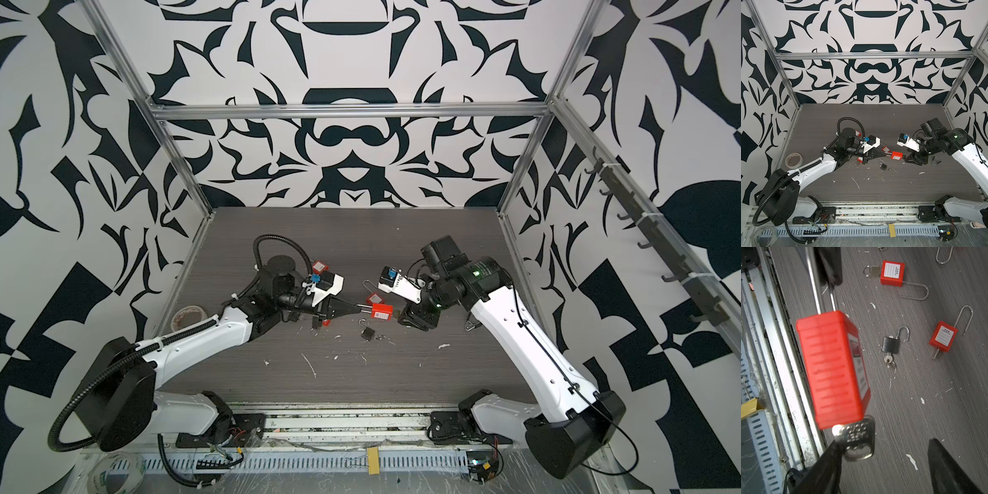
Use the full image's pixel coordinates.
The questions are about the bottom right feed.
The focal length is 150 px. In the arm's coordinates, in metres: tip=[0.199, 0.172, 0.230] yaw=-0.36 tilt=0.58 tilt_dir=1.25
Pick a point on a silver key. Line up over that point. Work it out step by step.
Silver key: pixel (858, 438)
Spot straight below the gripper: (887, 396)
Error right in the picture: about -0.013 m
Error up in the picture: about 0.009 m, after correcting for the viewing angle (in raw pixels, the point is below the landing spot)
Picture right, in the arm's axes = (cos(yaw), sin(yaw)) = (cos(-0.36), sin(-0.36)) = (0.936, -0.352)
Picture up, in the arm's axes = (-sin(yaw), cos(yaw)) = (0.352, 0.936)
Move = error right * picture right + error up * picture up = -0.013 * (0.936, -0.352) + 0.009 * (0.352, 0.936) = (-0.009, 0.013) m
Target = tip + move = (0.199, 0.172) + (-0.009, 0.013) = (0.190, 0.185) m
Distance to move = sqrt((-0.009)^2 + 0.013^2) = 0.016 m
Already lined up (within 0.02 m)? 0.016 < 0.02, so yes
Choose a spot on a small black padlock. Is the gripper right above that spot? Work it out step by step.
Small black padlock: pixel (890, 345)
Spot straight below the gripper: (887, 396)
Error right in the picture: about 0.007 m
Error up in the picture: about 0.097 m
Picture right, in the arm's axes = (cos(yaw), sin(yaw)) = (cos(-0.36), sin(-0.36)) = (0.936, -0.352)
Picture up, in the arm's axes = (-sin(yaw), cos(yaw)) = (0.352, 0.936)
Move = error right * picture right + error up * picture up = 0.007 * (0.936, -0.352) + 0.097 * (0.352, 0.936) = (0.041, 0.088) m
Target = tip + move = (0.199, 0.172) + (0.041, 0.088) = (0.240, 0.260) m
Distance to move = sqrt(0.041^2 + 0.088^2) = 0.097 m
Lined up (within 0.02 m)? 0.097 >= 0.02, so no
